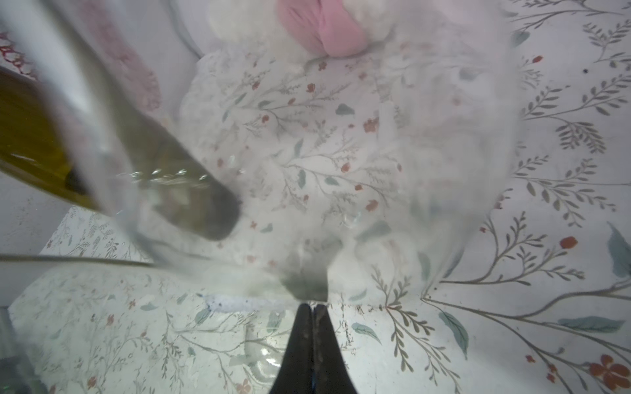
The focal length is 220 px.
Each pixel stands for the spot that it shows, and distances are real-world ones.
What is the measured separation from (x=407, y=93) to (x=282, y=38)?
18.4cm

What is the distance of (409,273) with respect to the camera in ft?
0.605

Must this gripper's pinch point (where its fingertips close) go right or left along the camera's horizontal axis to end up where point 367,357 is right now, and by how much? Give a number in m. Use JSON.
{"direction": "right", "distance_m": 0.043}

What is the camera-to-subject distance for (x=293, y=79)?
0.356 m

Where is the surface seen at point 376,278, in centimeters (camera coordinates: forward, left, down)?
(19.3, -5.6, 7.0)

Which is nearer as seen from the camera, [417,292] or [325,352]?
[325,352]

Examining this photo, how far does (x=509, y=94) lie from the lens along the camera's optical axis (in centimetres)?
20.9

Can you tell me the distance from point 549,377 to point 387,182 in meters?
0.160

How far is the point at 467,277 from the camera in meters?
0.167

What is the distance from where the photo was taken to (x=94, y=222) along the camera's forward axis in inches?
17.25

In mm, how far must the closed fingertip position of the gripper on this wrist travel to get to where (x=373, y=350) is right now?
112

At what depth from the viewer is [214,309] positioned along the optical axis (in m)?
0.247

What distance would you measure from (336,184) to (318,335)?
0.593 feet

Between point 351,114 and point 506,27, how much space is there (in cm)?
18.2

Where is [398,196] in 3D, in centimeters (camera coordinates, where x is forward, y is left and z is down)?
(21.3, -8.3, 0.4)

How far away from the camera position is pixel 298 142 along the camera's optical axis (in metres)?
0.295

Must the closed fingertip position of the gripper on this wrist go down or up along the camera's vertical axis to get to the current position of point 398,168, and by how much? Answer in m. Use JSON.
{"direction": "up", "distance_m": 0.073}

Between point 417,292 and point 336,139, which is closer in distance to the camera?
point 417,292

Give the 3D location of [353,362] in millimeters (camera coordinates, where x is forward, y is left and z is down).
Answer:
(176, -32, 126)

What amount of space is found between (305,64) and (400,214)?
0.276m

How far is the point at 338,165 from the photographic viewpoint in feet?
0.837

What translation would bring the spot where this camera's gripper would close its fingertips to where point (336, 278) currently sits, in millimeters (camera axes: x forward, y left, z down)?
(111, -22, 24)

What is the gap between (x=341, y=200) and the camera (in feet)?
0.775

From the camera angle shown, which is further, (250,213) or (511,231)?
(250,213)

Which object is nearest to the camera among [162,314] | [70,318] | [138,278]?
[162,314]

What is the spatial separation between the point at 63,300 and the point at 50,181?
1.100 ft

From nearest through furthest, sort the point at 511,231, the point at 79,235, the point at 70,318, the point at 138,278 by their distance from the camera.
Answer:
1. the point at 511,231
2. the point at 138,278
3. the point at 70,318
4. the point at 79,235
